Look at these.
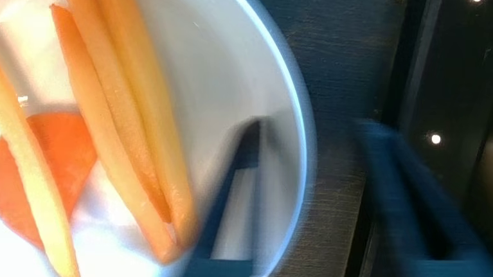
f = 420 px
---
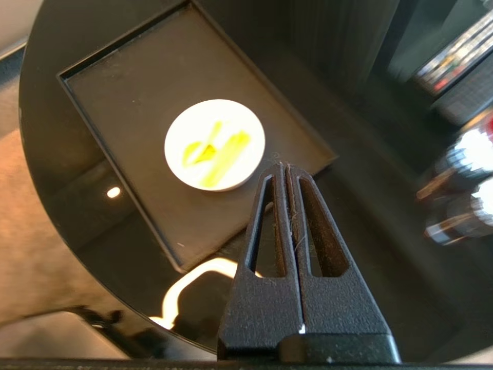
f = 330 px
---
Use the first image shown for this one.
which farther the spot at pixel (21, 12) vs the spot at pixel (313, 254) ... spot at pixel (313, 254)
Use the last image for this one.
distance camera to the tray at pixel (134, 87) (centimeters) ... 50.8
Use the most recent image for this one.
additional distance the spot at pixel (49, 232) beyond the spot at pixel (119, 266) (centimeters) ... 49.6
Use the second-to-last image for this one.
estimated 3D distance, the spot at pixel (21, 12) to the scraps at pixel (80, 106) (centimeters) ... 3.2
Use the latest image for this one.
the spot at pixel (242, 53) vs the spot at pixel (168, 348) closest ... spot at pixel (242, 53)
